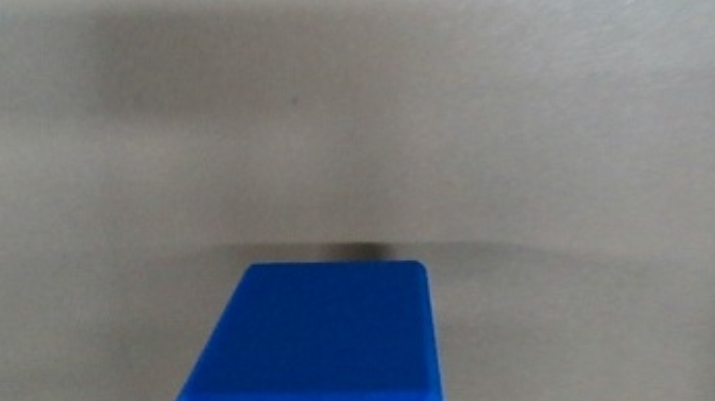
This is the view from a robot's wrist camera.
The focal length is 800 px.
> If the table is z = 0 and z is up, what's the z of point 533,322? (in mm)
0 mm
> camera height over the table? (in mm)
211 mm
